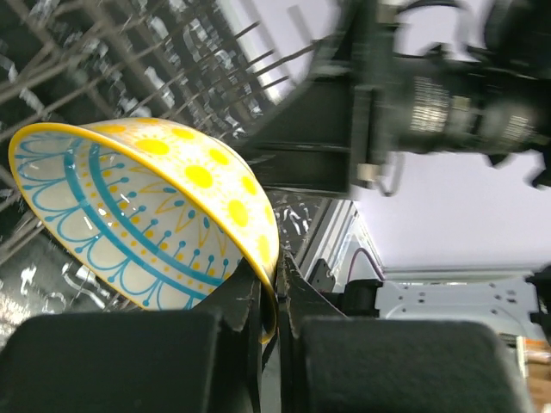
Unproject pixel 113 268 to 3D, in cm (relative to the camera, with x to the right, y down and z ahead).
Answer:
(-8.6, 3.1, 17.6)

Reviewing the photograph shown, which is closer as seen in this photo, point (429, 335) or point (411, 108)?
point (429, 335)

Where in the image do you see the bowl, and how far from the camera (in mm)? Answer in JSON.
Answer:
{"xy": [146, 215], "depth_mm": 179}

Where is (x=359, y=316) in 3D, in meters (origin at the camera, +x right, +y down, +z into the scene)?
(0.018, 0.023, 0.074)

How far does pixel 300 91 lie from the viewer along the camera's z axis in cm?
16.4

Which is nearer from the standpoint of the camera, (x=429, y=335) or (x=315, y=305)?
(x=429, y=335)

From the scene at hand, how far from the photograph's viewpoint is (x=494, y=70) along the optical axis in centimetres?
18.8

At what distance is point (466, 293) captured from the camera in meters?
0.426

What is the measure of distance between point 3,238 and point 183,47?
0.324 metres

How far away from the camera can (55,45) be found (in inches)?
12.92

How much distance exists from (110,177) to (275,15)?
1.847 feet

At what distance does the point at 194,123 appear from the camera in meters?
0.457

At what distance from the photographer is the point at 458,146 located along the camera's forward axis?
0.665 feet

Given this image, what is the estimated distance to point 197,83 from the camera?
1.546 ft

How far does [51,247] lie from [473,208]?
724 millimetres

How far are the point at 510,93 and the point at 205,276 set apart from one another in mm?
198

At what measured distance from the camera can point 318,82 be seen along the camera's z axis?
16.4 cm

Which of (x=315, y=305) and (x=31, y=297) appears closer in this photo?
(x=315, y=305)
